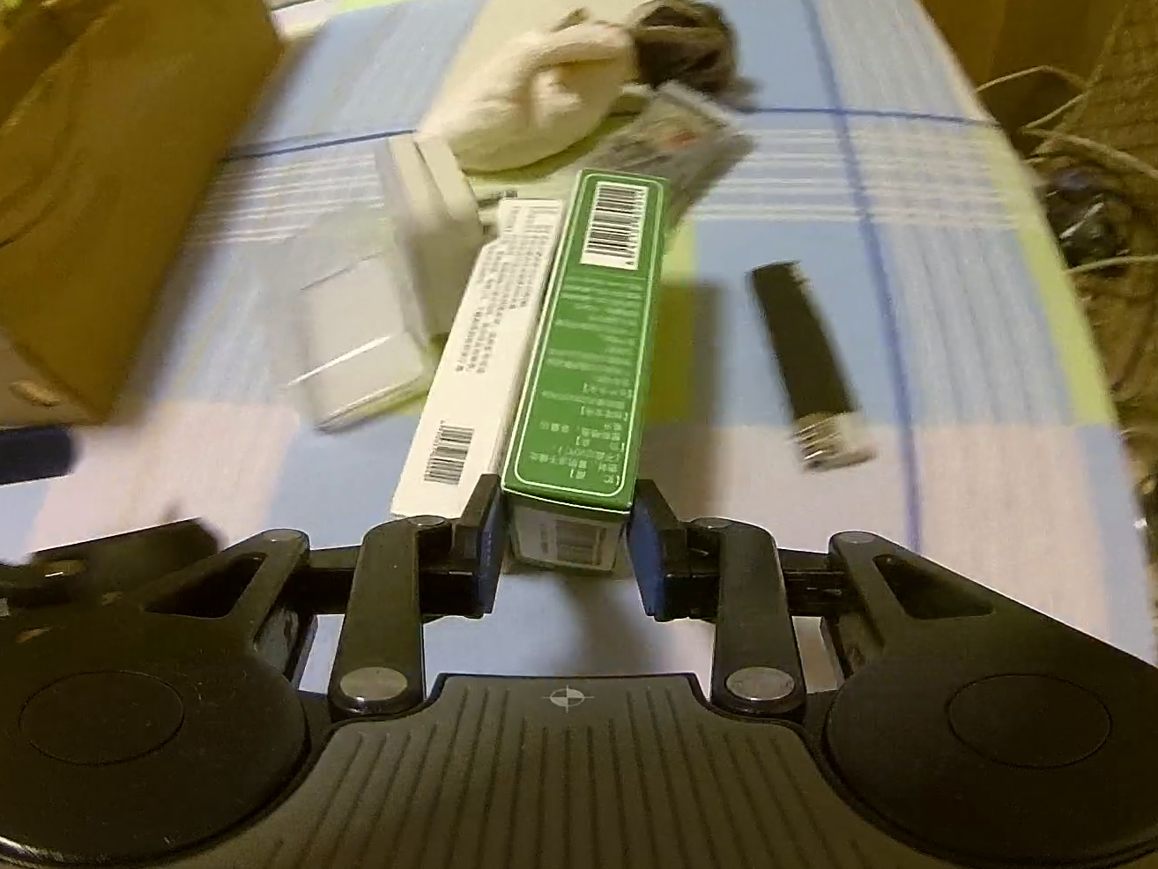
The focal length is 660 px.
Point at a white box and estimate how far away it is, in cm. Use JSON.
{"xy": [471, 400], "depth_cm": 16.7}
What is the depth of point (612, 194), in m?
0.176
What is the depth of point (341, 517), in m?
0.218
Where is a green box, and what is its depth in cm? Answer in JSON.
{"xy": [569, 467], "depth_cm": 13.2}
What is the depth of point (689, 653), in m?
0.174
